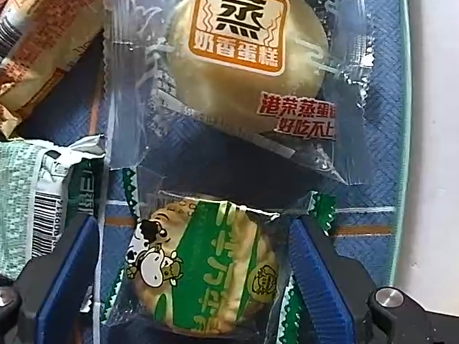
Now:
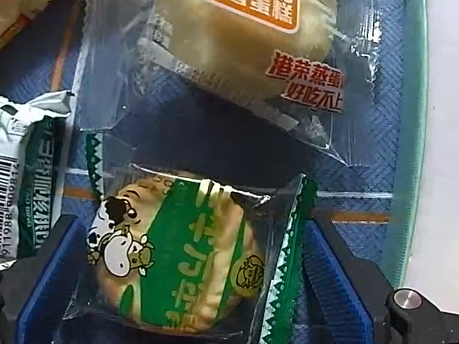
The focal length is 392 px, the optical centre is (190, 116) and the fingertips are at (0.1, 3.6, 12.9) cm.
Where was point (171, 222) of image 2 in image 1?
[196, 239]
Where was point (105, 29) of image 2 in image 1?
[124, 83]
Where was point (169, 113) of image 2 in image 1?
[191, 146]
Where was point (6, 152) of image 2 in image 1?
[51, 190]
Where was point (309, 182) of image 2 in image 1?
[324, 198]
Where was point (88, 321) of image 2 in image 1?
[129, 328]
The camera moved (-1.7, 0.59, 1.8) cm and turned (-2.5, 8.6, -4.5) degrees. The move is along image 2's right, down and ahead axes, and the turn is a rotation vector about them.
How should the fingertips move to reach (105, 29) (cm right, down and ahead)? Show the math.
Match in image 1: (124, 83)
Lens distortion: small
With the camera's turn undone = (124, 83) rotated by (2.5, -8.6, 4.5) degrees = (65, 56)
Parallax in x = 65 - 105 = -40 px
Pixels from centre = 65 - 190 = -125 px
Depth = (focal length * move right - pixels from centre * move ahead) / parallax = (392 * (-1.7) - (-125) * 1.8) / (-40) = (-666.4 - (-225)) / (-40) = -441.4 / (-40) = 11.0 cm
Right of the camera = (x - centre x) * depth / focal length = (105 - 190) * 11.0 / 392 = -2.4 cm
Down from the camera = (y - centre y) * depth / focal length = (29 - 116) * 11.0 / 392 = -2.4 cm
From the fingertips = (right, down, depth) - fingertips = (-2.4, -2.4, 11.0) - (0.1, 3.6, 12.9) = (-2.5, -6.0, -1.9) cm
Between the fingers? no
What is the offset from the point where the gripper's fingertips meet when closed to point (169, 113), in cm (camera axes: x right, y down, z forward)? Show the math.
Match in image 1: (191, 146)
Lens distortion: small
With the camera's turn undone = (191, 146) rotated by (2.5, -8.6, 4.5) degrees = (130, 127)
Parallax in x = 130 - 169 = -39 px
Pixels from centre = 130 - 190 = -60 px
Depth = (focal length * move right - pixels from centre * move ahead) / parallax = (392 * (-1.7) - (-60) * 1.8) / (-39) = (-666.4 - (-108)) / (-39) = -558.4 / (-39) = 14.3 cm
Right of the camera = (x - centre x) * depth / focal length = (169 - 190) * 14.3 / 392 = -0.8 cm
Down from the camera = (y - centre y) * depth / focal length = (113 - 116) * 14.3 / 392 = -0.1 cm
From the fingertips = (right, down, depth) - fingertips = (-0.8, -0.1, 14.3) - (0.1, 3.6, 12.9) = (-0.9, -3.7, 1.4) cm
Between the fingers? no
